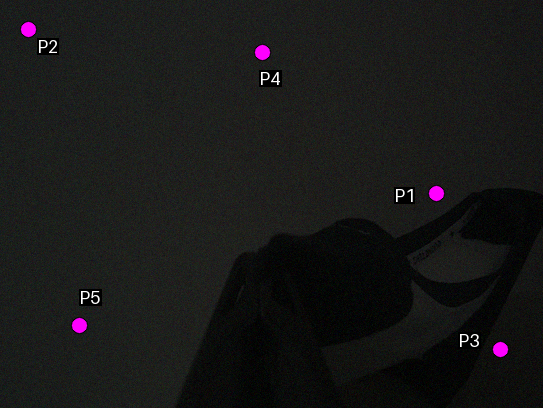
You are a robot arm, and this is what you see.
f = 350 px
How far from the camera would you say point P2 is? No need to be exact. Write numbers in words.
twenty-eight centimetres
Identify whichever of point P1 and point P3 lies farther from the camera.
point P1
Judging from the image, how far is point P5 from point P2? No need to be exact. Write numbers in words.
twenty-seven centimetres
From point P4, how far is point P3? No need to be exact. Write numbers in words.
forty-four centimetres
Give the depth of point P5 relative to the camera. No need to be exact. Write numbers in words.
thirty-five centimetres
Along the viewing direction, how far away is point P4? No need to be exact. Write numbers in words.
thirty-eight centimetres
